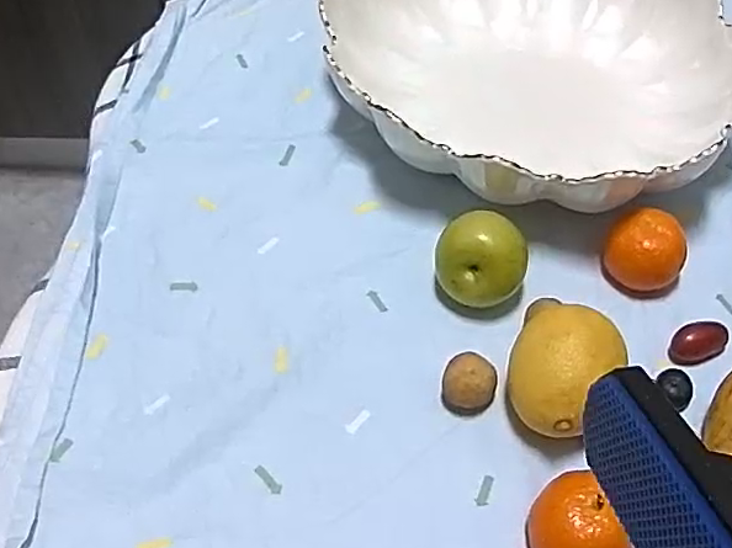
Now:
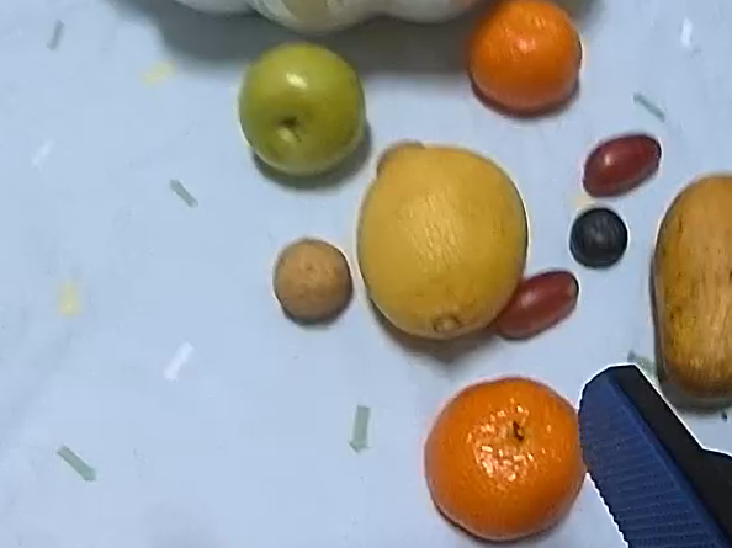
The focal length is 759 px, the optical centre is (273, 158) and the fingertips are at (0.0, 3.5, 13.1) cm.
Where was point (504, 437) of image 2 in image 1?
[590, 503]
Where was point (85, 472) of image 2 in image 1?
[273, 487]
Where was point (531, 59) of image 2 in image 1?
[650, 255]
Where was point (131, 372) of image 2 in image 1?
[319, 422]
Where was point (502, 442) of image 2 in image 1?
[588, 506]
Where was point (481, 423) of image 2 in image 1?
[575, 492]
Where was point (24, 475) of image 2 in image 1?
[220, 481]
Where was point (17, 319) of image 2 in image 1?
[234, 367]
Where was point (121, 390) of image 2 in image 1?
[309, 433]
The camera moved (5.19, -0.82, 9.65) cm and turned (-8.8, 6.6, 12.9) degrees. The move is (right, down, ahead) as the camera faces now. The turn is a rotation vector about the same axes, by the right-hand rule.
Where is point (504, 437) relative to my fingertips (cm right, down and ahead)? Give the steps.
In image 1: (590, 503)
Lens distortion: too large to triangulate
Estimated depth ~ 18.4 cm
Right of the camera ~ 6.1 cm
Down from the camera ~ 7.4 cm
Offset = (right, down, depth) - fingertips = (6.1, 7.4, 18.4) - (0.0, 3.5, 13.1) = (6.1, 3.9, 5.3) cm
Is that point where the fingertips would close? no
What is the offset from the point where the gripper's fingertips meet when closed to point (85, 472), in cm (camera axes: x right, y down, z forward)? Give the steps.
In image 1: (273, 487)
Lens distortion: too large to triangulate
Estimated depth ~ 23.0 cm
Right of the camera ~ -6.2 cm
Down from the camera ~ 10.4 cm
Offset = (right, down, depth) - fingertips = (-6.2, 10.4, 23.0) - (0.0, 3.5, 13.1) = (-6.2, 6.9, 9.9) cm
Is that point where the fingertips would close? no
